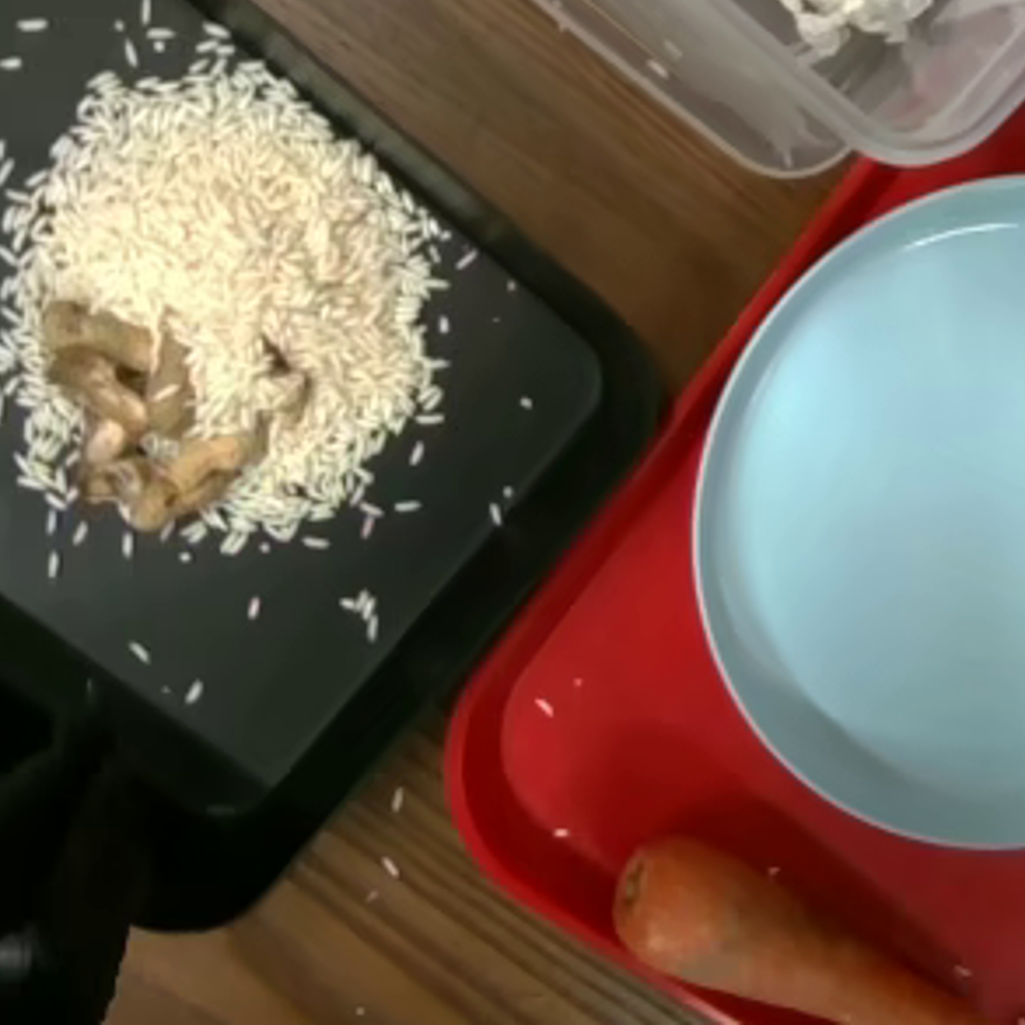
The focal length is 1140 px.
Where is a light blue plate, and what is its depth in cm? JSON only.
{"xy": [1019, 488], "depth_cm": 32.4}
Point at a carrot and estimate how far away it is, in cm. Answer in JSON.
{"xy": [718, 925], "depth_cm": 29.4}
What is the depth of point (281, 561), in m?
0.300
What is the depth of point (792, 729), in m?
0.314
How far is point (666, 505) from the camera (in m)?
0.312
